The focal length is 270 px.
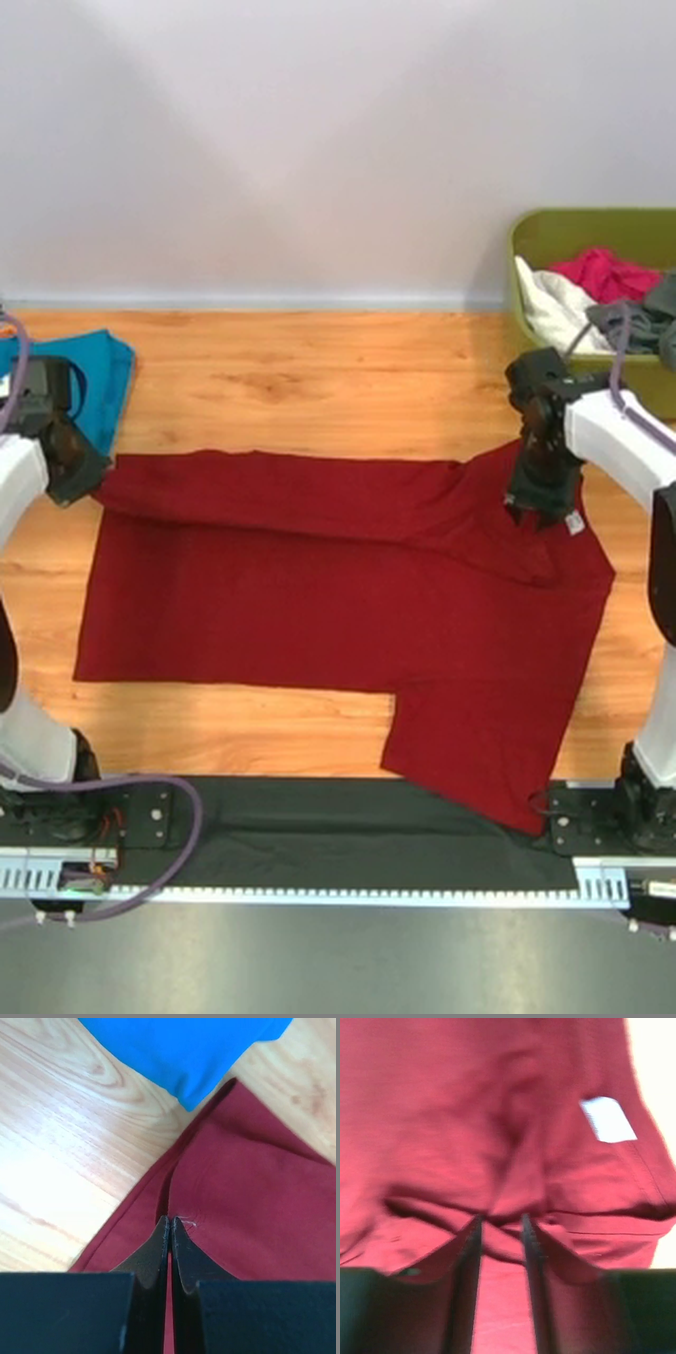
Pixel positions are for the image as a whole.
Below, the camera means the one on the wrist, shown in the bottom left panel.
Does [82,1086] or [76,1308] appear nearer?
[76,1308]

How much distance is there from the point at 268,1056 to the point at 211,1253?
16.9cm

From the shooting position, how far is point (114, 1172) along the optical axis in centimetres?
21.4

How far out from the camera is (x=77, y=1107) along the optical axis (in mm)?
195

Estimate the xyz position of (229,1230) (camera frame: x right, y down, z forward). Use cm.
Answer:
(5.5, 4.0, 24.3)

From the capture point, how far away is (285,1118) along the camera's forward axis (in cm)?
22.4

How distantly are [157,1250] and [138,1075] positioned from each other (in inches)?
5.61

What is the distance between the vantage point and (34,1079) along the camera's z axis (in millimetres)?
185

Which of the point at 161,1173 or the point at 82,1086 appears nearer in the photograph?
the point at 82,1086

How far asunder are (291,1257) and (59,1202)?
221mm

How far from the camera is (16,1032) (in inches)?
6.89

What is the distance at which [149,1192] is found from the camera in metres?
0.223

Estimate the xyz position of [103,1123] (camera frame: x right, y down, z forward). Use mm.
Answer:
(-48, -46, 201)

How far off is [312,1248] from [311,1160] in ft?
0.304

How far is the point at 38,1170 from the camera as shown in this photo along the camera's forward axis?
0.204 m

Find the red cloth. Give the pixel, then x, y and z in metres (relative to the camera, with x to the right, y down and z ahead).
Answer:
(258, 1200), at (0.080, 0.013, 0.240)

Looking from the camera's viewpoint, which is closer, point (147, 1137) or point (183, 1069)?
point (183, 1069)

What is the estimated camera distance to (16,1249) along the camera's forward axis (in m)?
0.221
